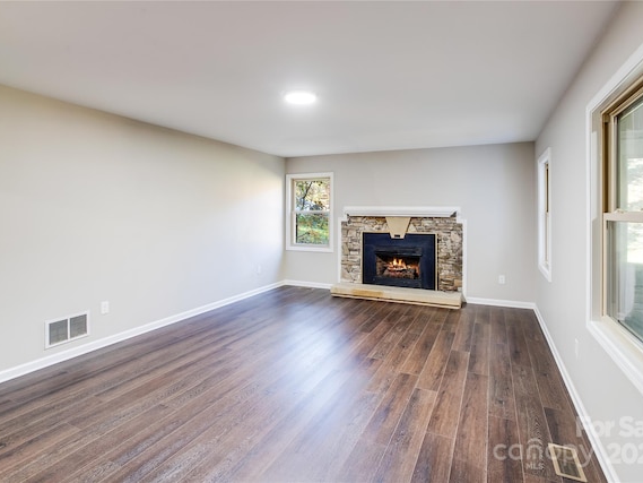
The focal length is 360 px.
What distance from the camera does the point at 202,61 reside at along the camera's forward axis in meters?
2.46

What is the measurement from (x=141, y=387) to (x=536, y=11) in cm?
354

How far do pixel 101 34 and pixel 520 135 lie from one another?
14.8 ft

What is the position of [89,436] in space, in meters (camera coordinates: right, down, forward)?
(-1.40, 1.17, 2.22)

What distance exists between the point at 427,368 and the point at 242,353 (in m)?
1.73

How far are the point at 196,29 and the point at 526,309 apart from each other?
5.06 m

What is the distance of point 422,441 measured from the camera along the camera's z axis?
2105 millimetres

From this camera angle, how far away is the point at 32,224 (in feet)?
10.2

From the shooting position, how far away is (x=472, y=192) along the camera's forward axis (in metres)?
5.29

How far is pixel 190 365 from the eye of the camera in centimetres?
322

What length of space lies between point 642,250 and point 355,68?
199 cm

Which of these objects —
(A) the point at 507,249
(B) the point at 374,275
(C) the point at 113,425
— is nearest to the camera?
(C) the point at 113,425

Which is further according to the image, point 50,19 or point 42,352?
point 42,352

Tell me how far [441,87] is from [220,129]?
104 inches

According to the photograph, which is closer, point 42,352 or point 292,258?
point 42,352

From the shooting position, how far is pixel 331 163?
6.27 m

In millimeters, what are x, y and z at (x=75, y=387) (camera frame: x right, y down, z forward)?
(-1904, 1129, 2849)

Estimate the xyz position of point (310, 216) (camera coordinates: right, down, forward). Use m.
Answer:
(-0.20, -0.46, 6.65)

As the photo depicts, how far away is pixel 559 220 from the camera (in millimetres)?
3159

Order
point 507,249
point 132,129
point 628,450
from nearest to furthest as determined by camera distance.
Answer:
point 628,450 < point 132,129 < point 507,249

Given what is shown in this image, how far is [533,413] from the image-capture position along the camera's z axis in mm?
2370

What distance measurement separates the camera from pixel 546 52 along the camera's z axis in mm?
2256

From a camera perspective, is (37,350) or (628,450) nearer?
(628,450)
